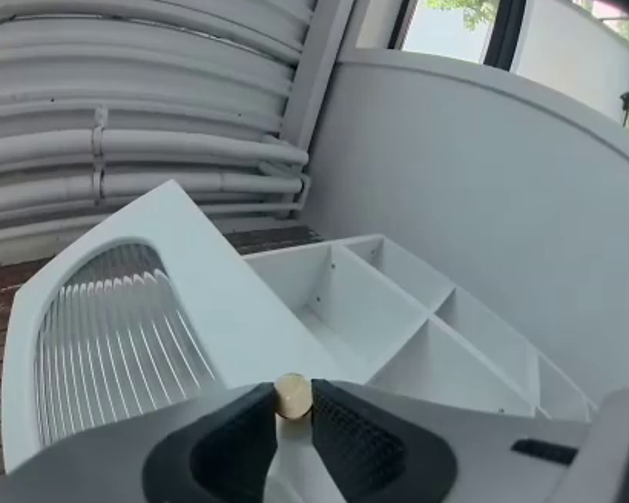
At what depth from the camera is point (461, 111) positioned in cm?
86.1

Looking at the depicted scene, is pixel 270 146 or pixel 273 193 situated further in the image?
pixel 273 193

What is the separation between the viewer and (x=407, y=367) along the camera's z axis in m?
0.533

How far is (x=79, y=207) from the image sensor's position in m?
0.595

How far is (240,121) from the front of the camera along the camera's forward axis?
1229 millimetres

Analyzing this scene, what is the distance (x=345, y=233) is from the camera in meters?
1.366

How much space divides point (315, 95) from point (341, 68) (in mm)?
242

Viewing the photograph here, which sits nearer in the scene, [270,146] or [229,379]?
[229,379]

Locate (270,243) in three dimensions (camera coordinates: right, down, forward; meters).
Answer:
(-0.230, -0.046, 1.208)

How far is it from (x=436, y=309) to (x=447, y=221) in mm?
606

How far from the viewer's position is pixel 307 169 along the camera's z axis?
1.495 meters

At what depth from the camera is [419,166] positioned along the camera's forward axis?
3.377ft

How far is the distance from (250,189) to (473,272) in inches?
42.55

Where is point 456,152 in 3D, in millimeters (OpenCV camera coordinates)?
(625, -432, 910)

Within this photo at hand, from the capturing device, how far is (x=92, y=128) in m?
0.515

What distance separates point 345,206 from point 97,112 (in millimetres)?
1242

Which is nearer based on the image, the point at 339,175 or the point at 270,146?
the point at 270,146
